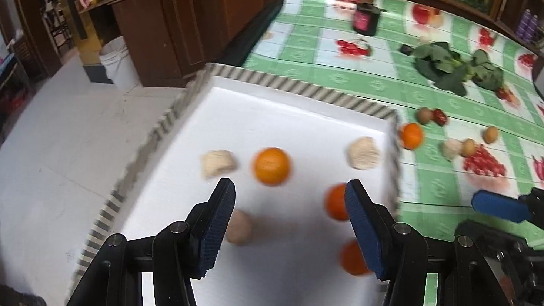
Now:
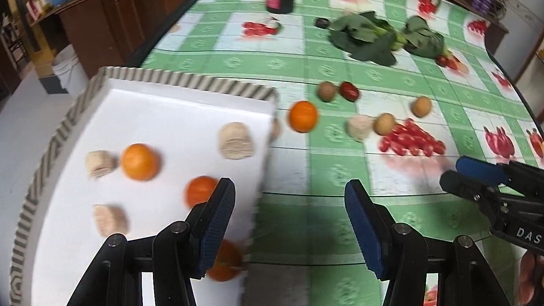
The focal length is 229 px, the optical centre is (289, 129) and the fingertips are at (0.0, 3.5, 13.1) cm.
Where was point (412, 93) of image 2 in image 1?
[481, 122]
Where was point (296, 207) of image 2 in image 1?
[410, 213]
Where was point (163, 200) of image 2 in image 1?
[298, 206]
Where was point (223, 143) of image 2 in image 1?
[357, 154]
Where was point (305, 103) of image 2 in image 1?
[414, 125]
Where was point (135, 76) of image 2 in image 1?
[252, 78]
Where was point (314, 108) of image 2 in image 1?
[420, 130]
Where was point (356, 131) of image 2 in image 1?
[450, 152]
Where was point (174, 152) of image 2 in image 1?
[301, 159]
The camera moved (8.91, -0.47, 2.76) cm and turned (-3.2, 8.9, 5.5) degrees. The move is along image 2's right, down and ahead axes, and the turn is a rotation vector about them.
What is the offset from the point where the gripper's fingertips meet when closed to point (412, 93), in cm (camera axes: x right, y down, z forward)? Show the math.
Match in image 1: (481, 122)
Lens distortion: too large to triangulate
Estimated depth ≈ 28.7 cm
Right of the camera ≈ 17.5 cm
Down from the camera ≈ -5.1 cm
From the fingertips = (right, down, depth) - fingertips = (17.5, -5.1, 28.7) - (0.0, 3.5, 13.1) = (17.5, -8.6, 15.6) cm
Between the fingers? no
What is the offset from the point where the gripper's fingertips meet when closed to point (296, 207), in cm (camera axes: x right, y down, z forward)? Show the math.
Match in image 1: (410, 213)
Lens distortion: too large to triangulate
Estimated depth ≈ 18.4 cm
Right of the camera ≈ 0.6 cm
Down from the camera ≈ 6.5 cm
From the fingertips = (right, down, depth) - fingertips = (0.6, 6.5, 18.4) - (0.0, 3.5, 13.1) = (0.6, 3.0, 5.3) cm
Between the fingers? no
